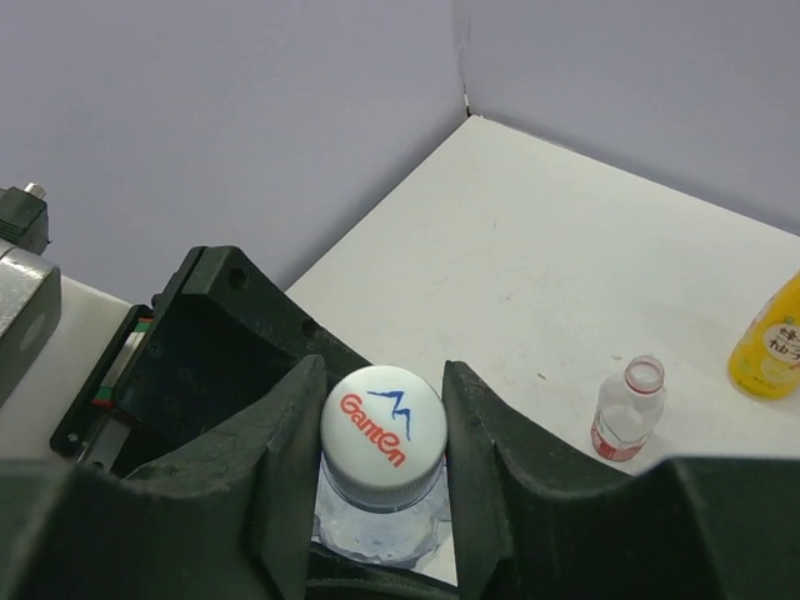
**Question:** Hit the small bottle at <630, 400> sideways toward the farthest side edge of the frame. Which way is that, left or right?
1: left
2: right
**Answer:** 1

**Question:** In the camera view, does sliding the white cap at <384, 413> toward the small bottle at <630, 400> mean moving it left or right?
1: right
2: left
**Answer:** 1

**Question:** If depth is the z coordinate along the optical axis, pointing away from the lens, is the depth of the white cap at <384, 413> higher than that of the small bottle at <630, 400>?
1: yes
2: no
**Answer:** 2

